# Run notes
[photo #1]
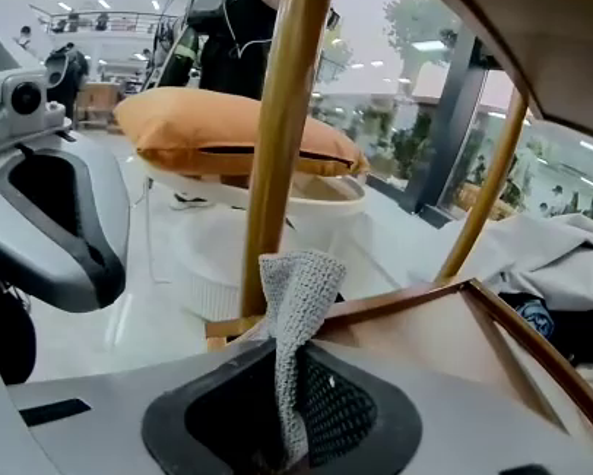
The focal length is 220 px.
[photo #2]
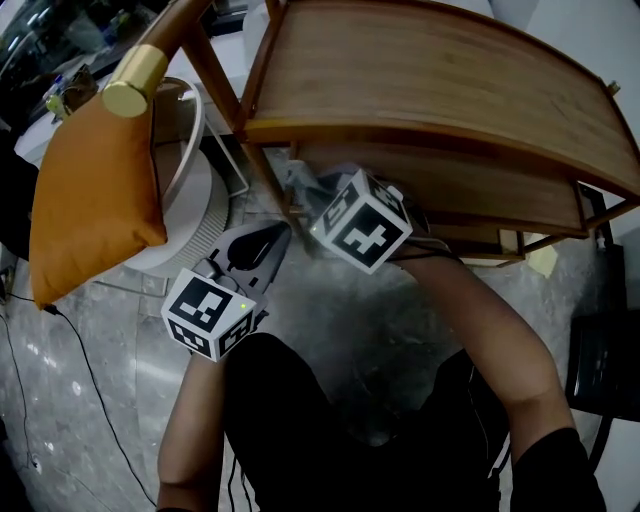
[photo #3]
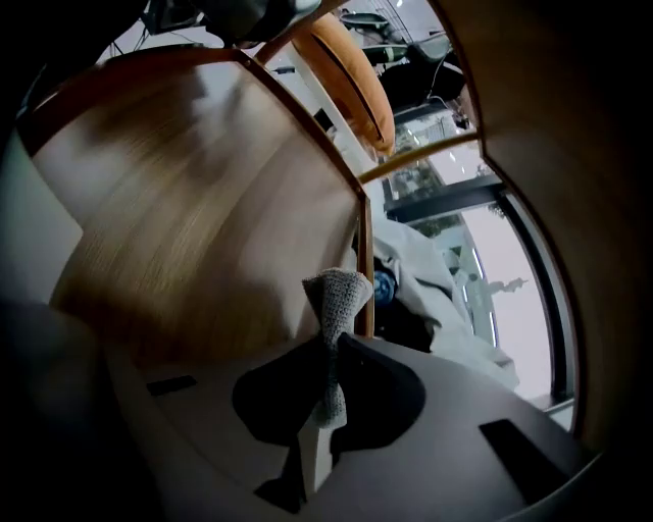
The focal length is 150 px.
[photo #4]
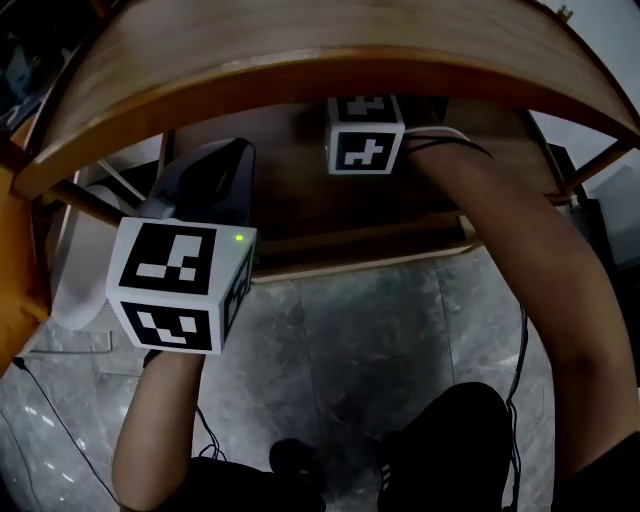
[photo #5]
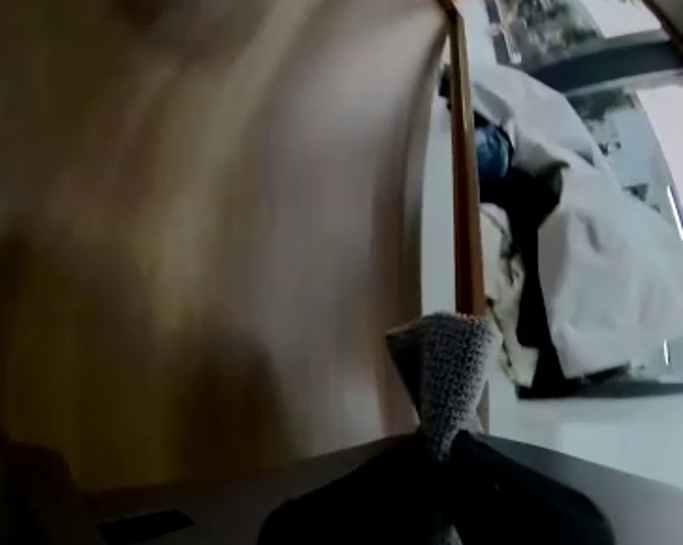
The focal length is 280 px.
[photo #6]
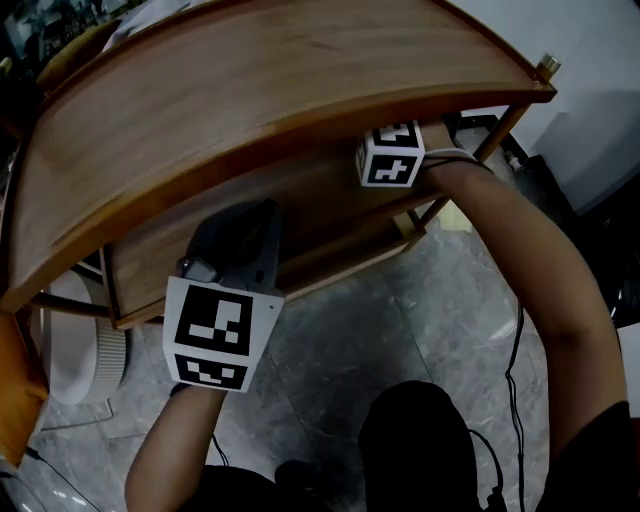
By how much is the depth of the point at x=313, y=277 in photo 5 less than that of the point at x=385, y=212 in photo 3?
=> 0.614 m
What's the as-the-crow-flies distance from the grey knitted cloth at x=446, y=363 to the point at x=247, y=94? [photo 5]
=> 0.153 m
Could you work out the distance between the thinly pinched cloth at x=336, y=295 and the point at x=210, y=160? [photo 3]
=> 0.127 m
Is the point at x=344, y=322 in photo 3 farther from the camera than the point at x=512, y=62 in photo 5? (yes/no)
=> no
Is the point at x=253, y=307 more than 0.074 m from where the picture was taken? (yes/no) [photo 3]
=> yes
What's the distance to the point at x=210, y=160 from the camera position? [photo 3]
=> 0.078 m
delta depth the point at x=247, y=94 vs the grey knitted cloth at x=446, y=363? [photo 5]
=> 0.039 m
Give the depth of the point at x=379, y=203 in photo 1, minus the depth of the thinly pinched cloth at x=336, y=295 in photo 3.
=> 0.650 m
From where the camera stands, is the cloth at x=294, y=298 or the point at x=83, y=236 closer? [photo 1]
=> the point at x=83, y=236
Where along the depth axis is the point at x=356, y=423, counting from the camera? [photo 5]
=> 0.146 m
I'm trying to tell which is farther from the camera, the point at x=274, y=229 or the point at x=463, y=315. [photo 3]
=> the point at x=463, y=315
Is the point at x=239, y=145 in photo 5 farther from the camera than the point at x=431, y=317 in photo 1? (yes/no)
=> no
